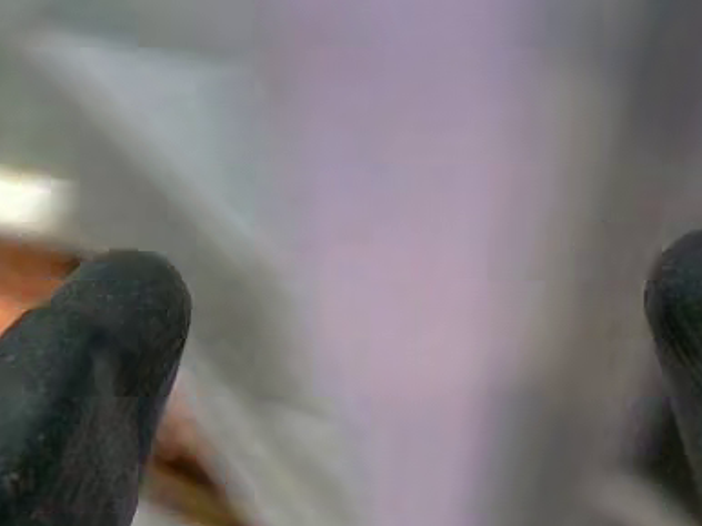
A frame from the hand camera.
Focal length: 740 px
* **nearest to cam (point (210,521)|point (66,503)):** point (66,503)
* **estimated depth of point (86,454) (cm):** 6.9
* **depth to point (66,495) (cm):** 6.6
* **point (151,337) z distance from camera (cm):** 8.7
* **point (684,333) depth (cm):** 8.7
